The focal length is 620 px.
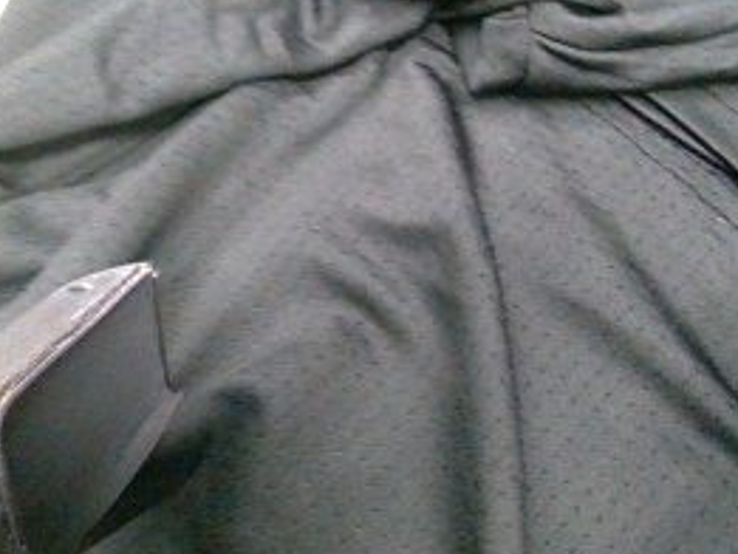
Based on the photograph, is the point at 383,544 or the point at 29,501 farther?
the point at 383,544

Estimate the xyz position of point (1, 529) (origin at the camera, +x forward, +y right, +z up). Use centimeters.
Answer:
(5.9, -3.4, -2.3)

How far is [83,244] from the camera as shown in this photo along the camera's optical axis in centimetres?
9.3

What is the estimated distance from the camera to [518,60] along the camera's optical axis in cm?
10.8

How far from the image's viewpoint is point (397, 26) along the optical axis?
0.115 metres

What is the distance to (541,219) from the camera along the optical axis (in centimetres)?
10.4

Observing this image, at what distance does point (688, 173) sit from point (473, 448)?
6.0 cm

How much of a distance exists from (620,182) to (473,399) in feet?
0.153

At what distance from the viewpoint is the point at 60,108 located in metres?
0.106

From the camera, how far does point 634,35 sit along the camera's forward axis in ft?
0.348

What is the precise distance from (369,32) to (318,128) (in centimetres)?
2.1

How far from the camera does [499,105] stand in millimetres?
114

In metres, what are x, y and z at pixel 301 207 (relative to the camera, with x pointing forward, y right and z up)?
(0.109, -0.012, 0.012)

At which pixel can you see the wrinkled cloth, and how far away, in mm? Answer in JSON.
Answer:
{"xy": [479, 142], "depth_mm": 111}

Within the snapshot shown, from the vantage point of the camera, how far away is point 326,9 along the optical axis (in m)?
0.115

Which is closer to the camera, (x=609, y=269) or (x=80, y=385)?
(x=80, y=385)

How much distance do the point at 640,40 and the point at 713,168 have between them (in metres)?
0.026
